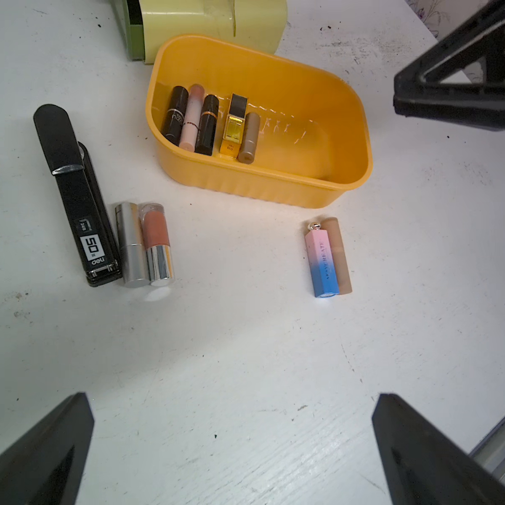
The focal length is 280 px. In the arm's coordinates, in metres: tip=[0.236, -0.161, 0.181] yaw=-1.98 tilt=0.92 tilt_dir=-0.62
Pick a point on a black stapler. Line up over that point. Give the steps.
Black stapler: pixel (75, 197)
Spot straight below the gripper: (191, 395)
Gap right in the picture ~ -0.111 m
Gap up in the picture ~ 0.144 m
Picture right, in the arm's axes = (cos(yaw), sin(yaw)) = (cos(-1.98), sin(-1.98)) = (-0.398, -0.917)
Picture up, in the arm's axes = (-sin(yaw), cos(yaw)) = (0.917, -0.398)
Move = gap right * picture right + gap up * picture up = -0.111 * (-0.398, -0.917) + 0.144 * (0.917, -0.398) = (0.176, 0.044) m
Goal = tip + move = (0.236, -0.161) + (0.176, 0.044) = (0.412, -0.117) m
Length of the move = sqrt(0.176**2 + 0.044**2) = 0.181 m
Lined up to begin with (within 0.02 m)? 0.181 >= 0.02, so no
